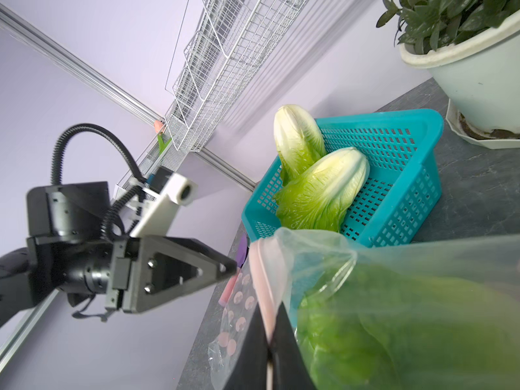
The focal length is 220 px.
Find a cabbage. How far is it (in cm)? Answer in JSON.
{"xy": [314, 199], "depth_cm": 35.8}
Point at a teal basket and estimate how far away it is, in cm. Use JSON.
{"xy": [396, 138], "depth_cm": 29.0}
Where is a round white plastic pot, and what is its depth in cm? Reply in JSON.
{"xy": [507, 76], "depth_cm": 19.6}
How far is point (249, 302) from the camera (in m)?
0.500
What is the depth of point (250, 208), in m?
0.536
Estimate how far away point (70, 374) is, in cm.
53.9
